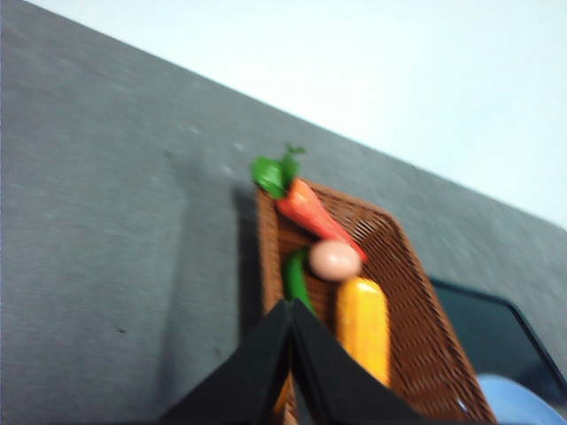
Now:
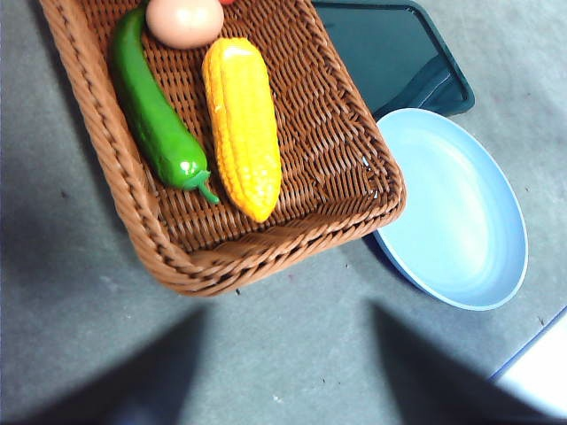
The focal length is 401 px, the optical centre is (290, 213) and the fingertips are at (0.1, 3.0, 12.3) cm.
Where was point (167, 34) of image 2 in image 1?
[319, 268]
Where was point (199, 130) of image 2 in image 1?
[329, 333]
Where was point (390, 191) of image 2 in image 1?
out of view
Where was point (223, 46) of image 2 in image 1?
[358, 282]
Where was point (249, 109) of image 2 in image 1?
[371, 328]
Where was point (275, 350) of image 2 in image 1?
out of view
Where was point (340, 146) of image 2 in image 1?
[439, 387]
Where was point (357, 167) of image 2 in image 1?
[454, 411]
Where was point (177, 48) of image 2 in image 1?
[322, 279]
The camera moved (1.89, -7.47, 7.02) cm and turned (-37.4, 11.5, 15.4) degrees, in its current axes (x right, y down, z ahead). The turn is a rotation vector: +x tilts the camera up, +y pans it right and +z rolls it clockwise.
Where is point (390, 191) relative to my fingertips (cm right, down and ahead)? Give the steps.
Same point in image 1: out of view, so can't triangulate
Depth ≈ 30.0 cm
Right of the camera = (x − centre x) × depth ÷ focal length = (390 − 290) × 30.0 ÷ 401 = 7.5 cm
Down from the camera = (y − centre y) × depth ÷ focal length = (191 − 213) × 30.0 ÷ 401 = -1.6 cm
Offset = (right, down, depth) − fingertips = (7.5, -1.6, 30.0) − (0.1, 3.0, 12.3) = (7.4, -4.6, 17.7) cm
Between the fingers? no
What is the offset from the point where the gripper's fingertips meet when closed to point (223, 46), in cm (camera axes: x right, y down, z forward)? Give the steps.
Same point in image 1: (358, 282)
Lens distortion: small
Without the rotation = (358, 282) rotated by (37.4, -11.5, -15.4) degrees = (257, -6)
Parallax in y = -6 − 46 = -52 px
Pixels from centre = -6 − 213 = -219 px
Depth = (focal length × move down − pixels from centre × move ahead) ÷ parallax = (401 × (-7.47) − (-219) × 7.02) ÷ (-52) = (-2995.47 − (-1537.38)) ÷ (-52) = -1458.09 ÷ (-52) = 28.0 cm
Right of the camera = (x − centre x) × depth ÷ focal length = (223 − 290) × 28.0 ÷ 401 = -4.7 cm
Down from the camera = (y − centre y) × depth ÷ focal length = (46 − 213) × 28.0 ÷ 401 = -11.7 cm
Offset = (right, down, depth) − fingertips = (-4.7, -11.7, 28.0) − (0.1, 3.0, 12.3) = (-4.8, -14.7, 15.7) cm
Between the fingers? no
